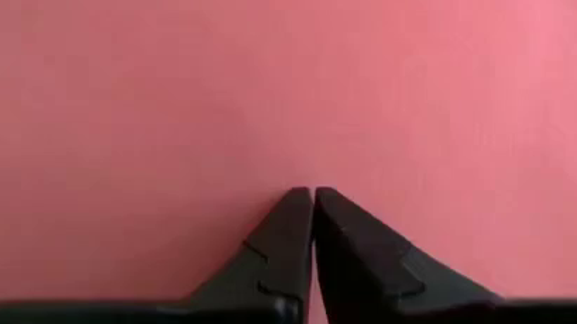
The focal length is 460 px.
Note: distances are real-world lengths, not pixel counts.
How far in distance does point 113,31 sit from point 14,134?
0.093 feet

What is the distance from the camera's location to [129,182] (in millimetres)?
97

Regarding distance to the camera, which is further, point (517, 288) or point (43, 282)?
point (517, 288)

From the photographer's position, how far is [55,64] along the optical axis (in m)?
0.089

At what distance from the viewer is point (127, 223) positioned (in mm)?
97

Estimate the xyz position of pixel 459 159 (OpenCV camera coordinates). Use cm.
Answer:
(4.9, -0.1, 13.3)

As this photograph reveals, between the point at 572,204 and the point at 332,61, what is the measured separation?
9.9cm

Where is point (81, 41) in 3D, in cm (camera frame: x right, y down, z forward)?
(-4.2, -2.5, 9.0)

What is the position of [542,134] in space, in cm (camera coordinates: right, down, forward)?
(8.1, -0.9, 14.8)

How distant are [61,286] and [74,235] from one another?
10 mm

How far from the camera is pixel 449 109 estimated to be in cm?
13.1

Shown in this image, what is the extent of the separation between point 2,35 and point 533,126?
14.7 centimetres

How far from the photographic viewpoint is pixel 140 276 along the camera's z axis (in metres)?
0.098

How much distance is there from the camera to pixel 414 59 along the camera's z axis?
12.6 centimetres

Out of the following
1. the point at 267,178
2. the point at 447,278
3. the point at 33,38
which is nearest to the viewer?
the point at 447,278

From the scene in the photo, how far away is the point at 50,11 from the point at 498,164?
12.6 centimetres

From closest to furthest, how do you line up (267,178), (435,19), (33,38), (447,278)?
1. (447,278)
2. (33,38)
3. (267,178)
4. (435,19)

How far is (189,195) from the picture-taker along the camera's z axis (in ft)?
0.334

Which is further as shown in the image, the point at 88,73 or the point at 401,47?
the point at 401,47

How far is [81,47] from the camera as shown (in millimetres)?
90

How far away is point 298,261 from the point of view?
69mm

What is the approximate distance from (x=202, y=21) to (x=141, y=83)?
0.065 ft

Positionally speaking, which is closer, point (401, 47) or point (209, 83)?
point (209, 83)
